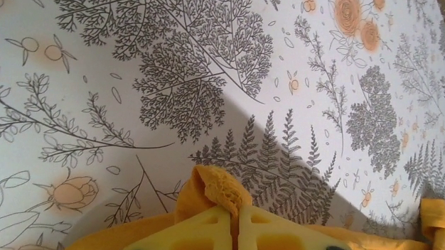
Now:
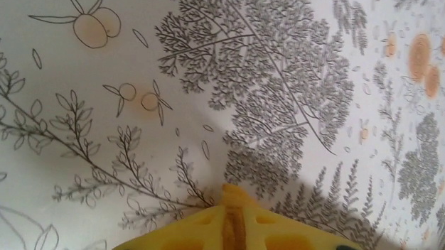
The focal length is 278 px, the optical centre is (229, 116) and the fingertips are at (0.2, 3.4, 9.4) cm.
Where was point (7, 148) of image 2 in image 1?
out of view
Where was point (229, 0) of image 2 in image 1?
out of view
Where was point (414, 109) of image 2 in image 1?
[352, 62]
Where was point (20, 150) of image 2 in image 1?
out of view
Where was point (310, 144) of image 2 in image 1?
[231, 92]
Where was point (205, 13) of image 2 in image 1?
out of view
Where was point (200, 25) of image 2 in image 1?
out of view
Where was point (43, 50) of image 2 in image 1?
out of view
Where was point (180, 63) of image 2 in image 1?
[78, 20]
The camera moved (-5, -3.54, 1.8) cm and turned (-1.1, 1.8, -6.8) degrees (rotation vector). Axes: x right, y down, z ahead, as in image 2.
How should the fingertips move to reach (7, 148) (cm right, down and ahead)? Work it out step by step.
Same point in image 1: out of view, so can't triangulate
Estimated depth: about 8.1 cm
Right of the camera = (x - centre x) * depth / focal length = (7 - 229) * 8.1 / 278 = -6.5 cm
Down from the camera = (y - centre y) * depth / focal length = (148 - 116) * 8.1 / 278 = 0.9 cm
From the fingertips = (right, down, depth) - fingertips = (-6.5, 0.9, 8.1) - (0.2, 3.4, 9.4) = (-6.7, -2.5, -1.3) cm
Would the fingertips close on that exact spot? no
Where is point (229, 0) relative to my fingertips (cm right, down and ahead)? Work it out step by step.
Same point in image 1: out of view, so can't triangulate
Estimated depth: about 11.7 cm
Right of the camera = (x - centre x) * depth / focal length = (229 - 229) * 11.7 / 278 = 0.0 cm
Down from the camera = (y - centre y) * depth / focal length = (0 - 116) * 11.7 / 278 = -4.9 cm
From the fingertips = (right, down, depth) - fingertips = (0.0, -4.9, 11.7) - (0.2, 3.4, 9.4) = (-0.2, -8.3, 2.3) cm
Would the fingertips close on that exact spot? no
